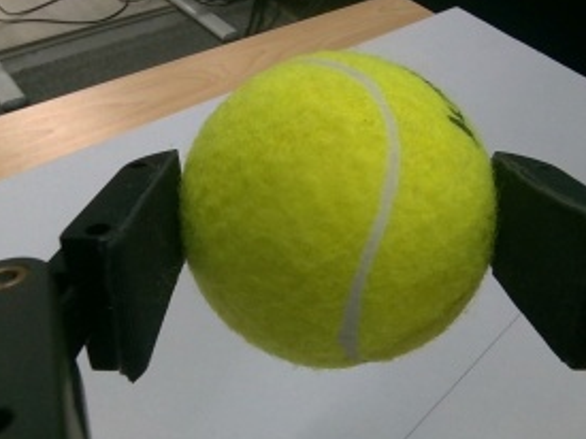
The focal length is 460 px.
How far off is the ball seen at column 337, row 203 from whoever took this picture? Answer: around 6.6 cm
Compute the depth of the surface at column 399, row 30 in camera coordinates. Answer: around 54.7 cm
What's the camera's distance to the surface at column 52, row 305? Answer: around 6.6 cm
Hey, which is nearer the camera, the surface at column 284, row 437 or the surface at column 269, row 122? Answer: the surface at column 269, row 122
Can you measure the surface at column 269, row 122 to the ball seen at column 337, row 203? Answer: around 1.7 cm
